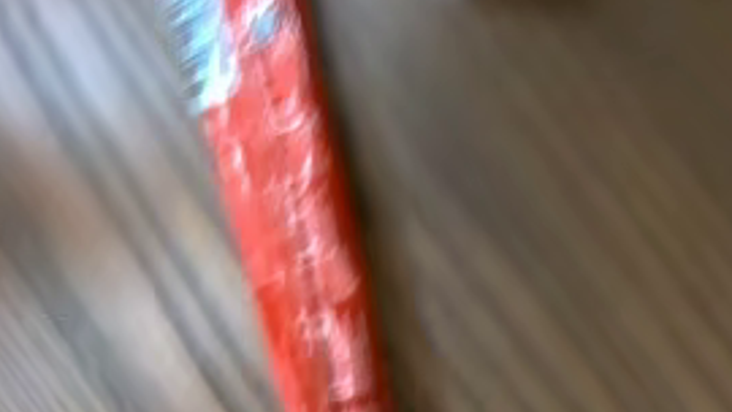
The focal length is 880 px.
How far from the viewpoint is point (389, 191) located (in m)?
0.197

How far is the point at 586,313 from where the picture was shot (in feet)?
0.587

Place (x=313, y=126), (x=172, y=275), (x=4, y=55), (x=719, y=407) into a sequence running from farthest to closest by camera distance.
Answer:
(x=4, y=55), (x=172, y=275), (x=313, y=126), (x=719, y=407)

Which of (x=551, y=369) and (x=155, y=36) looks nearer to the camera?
(x=551, y=369)

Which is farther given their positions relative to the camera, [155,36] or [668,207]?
[155,36]

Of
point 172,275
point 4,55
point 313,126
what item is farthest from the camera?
point 4,55

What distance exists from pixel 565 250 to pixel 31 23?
5.71 inches

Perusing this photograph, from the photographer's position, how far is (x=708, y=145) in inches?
6.70

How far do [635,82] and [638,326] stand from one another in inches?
1.97

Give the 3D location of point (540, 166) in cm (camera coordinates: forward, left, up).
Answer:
(18.3, -3.7, 0.8)

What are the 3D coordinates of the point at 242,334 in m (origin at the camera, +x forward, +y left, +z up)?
(0.210, 0.028, -0.030)

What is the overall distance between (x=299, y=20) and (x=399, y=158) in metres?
0.037

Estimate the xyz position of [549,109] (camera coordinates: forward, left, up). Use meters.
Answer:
(0.183, -0.039, 0.020)

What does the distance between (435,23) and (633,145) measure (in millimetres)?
51

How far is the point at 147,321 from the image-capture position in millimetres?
221

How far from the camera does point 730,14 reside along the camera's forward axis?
169mm

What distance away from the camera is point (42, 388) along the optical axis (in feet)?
0.765

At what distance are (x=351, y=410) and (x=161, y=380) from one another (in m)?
0.057

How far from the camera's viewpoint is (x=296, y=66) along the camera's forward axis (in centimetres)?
19.7

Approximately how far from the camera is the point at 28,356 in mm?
235

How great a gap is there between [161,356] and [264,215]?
0.048m

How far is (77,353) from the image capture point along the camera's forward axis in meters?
0.229

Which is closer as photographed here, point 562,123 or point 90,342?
point 562,123
